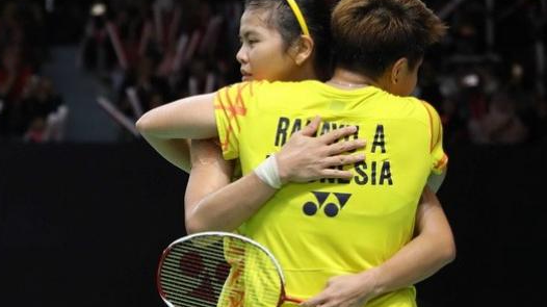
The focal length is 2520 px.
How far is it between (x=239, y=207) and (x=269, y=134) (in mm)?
196

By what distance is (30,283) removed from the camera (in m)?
15.7

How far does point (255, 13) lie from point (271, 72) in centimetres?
15

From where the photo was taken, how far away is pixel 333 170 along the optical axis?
5.84 metres

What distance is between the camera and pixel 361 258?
5.95 metres

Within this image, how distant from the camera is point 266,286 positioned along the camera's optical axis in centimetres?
589

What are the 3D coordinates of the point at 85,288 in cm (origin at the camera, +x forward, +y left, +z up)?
(1577, 118, -85)

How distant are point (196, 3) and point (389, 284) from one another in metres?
19.4

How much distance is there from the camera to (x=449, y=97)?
20219 millimetres

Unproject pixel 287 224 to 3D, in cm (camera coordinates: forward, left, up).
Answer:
(590, -3, -17)

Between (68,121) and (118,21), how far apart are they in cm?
340

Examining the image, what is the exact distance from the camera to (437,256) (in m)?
6.13

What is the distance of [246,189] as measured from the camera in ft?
19.2

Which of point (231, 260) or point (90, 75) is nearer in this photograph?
point (231, 260)

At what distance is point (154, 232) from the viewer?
51.9ft

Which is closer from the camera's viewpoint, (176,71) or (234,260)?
(234,260)

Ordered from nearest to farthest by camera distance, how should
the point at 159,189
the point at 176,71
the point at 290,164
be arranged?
the point at 290,164, the point at 159,189, the point at 176,71

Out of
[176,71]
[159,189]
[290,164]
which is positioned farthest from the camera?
[176,71]

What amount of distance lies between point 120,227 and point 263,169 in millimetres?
10065

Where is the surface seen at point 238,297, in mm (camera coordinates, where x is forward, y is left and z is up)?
(6066, 84, -346)

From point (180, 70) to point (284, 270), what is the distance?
1656 centimetres

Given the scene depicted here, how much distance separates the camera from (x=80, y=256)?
1576 cm

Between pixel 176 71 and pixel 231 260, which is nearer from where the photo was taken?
pixel 231 260
